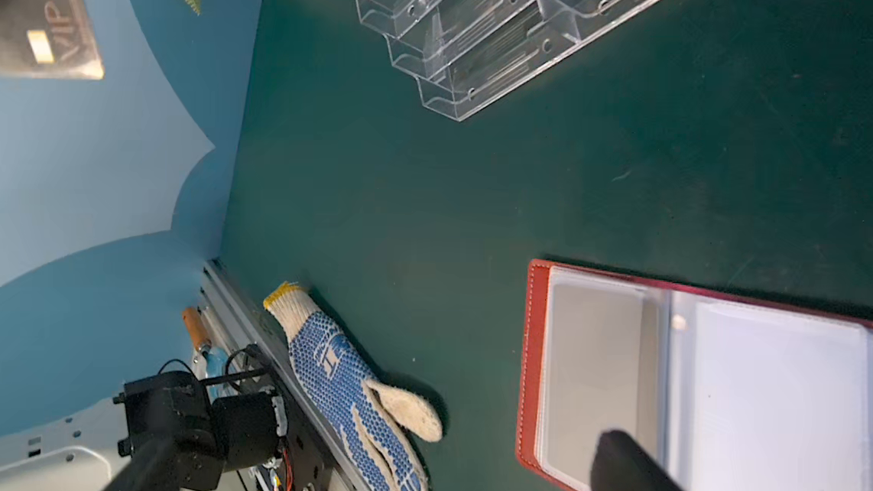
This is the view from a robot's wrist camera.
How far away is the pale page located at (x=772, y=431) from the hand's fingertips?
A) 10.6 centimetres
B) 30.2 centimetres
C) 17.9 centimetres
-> C) 17.9 centimetres
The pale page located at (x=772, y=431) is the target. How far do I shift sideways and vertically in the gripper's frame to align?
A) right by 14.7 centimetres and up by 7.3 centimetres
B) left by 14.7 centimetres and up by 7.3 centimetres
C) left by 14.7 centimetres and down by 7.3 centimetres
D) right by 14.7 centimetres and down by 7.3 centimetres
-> D) right by 14.7 centimetres and down by 7.3 centimetres
